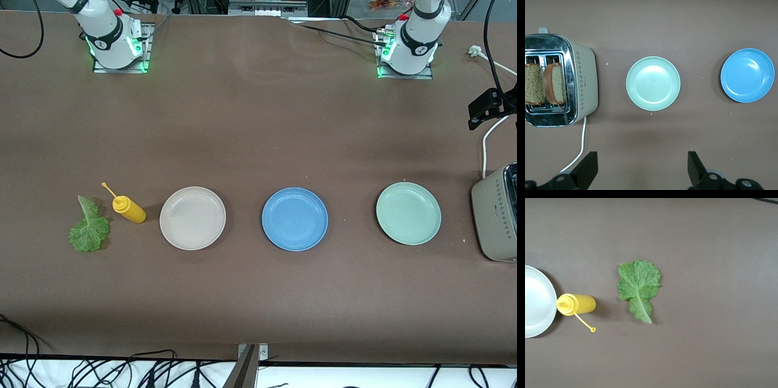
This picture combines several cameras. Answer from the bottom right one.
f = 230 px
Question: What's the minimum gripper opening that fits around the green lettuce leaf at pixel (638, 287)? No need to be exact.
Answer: Approx. 0.11 metres.

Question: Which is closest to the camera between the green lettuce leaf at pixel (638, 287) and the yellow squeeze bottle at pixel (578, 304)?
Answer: The yellow squeeze bottle.

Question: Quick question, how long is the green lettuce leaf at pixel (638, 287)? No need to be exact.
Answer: Approx. 0.16 metres.

